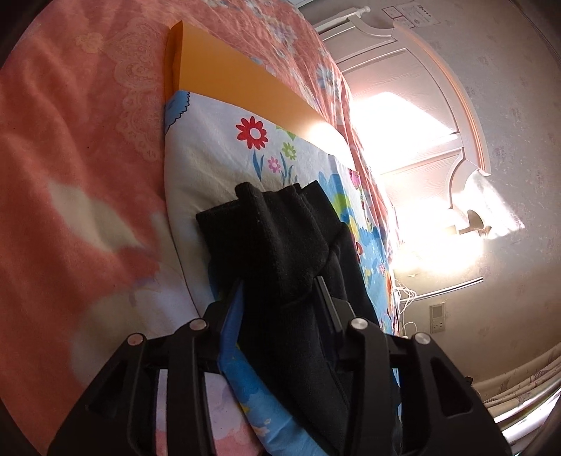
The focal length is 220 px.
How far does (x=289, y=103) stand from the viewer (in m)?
0.299

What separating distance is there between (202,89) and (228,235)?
0.429ft

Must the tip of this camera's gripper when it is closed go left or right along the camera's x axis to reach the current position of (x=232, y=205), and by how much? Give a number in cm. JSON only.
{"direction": "left", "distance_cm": 3.1}

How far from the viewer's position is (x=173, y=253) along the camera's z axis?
0.380ft

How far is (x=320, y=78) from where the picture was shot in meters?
0.581

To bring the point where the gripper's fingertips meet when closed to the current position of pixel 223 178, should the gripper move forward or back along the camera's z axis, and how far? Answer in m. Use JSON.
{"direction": "forward", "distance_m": 0.023}

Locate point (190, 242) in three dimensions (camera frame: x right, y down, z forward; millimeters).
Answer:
(-54, 7, 125)

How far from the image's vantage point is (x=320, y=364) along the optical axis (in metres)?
0.144

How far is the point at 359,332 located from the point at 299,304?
6.4 cm

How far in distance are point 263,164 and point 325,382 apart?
204 mm

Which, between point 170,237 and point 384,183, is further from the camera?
point 384,183

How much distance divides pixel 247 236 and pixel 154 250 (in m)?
0.057

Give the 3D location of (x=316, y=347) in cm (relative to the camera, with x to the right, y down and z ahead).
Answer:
(2.7, 8.6, 14.2)

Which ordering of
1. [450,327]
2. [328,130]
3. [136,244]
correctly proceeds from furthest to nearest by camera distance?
[450,327] > [328,130] > [136,244]

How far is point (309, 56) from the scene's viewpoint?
0.563m

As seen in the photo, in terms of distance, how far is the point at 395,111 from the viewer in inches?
32.78

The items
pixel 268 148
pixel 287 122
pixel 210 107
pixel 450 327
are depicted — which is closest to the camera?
pixel 210 107

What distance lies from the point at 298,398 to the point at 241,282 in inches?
4.27

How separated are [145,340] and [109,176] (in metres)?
0.092

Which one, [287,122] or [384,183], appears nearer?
[287,122]

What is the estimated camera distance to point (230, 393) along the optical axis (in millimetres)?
110

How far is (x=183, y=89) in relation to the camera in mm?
133

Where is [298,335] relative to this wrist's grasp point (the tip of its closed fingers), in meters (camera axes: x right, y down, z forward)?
(0.013, 0.035, 0.002)

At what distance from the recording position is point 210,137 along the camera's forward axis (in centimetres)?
14.9

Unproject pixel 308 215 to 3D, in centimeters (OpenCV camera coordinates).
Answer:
(2.4, -1.3, 17.8)

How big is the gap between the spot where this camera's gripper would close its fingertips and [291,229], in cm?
4.8
